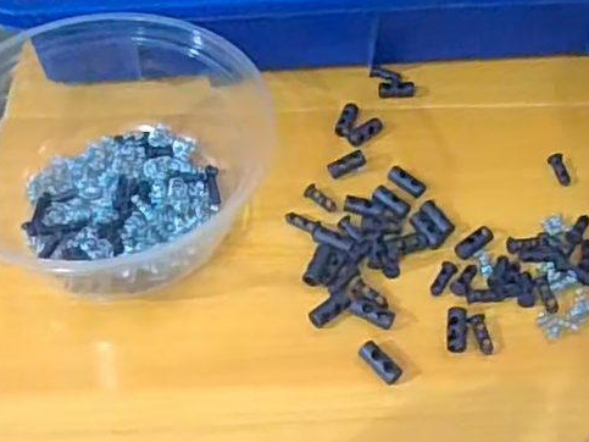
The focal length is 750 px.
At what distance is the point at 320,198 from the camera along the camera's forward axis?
351 millimetres

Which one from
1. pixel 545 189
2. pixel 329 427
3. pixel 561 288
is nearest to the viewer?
pixel 329 427

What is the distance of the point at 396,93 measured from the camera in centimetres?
39.8

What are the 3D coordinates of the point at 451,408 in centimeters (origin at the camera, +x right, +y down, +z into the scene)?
(6.1, 7.3, 29.4)

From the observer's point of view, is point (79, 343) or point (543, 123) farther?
point (543, 123)

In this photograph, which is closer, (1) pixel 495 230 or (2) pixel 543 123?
(1) pixel 495 230

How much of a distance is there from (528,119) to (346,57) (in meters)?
0.101

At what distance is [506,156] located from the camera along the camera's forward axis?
374 millimetres

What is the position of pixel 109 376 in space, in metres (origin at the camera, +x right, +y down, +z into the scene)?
(-0.075, 0.063, 0.308)

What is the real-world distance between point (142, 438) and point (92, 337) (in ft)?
0.158

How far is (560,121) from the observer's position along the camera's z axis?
0.390m

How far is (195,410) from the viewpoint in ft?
0.996

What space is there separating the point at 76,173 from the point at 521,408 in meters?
0.220

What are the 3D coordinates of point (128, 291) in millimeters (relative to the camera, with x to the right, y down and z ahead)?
(-69, 29, 316)

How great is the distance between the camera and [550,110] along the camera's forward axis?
0.394m

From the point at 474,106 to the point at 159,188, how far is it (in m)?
0.171

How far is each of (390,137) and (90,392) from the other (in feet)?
0.615

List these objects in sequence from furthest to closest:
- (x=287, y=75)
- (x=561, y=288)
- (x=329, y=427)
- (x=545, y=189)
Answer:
1. (x=287, y=75)
2. (x=545, y=189)
3. (x=561, y=288)
4. (x=329, y=427)

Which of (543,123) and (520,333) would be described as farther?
(543,123)

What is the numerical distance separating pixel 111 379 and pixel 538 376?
6.80 inches

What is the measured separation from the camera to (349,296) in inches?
12.57

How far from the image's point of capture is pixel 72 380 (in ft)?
1.002

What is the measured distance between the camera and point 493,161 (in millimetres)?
372
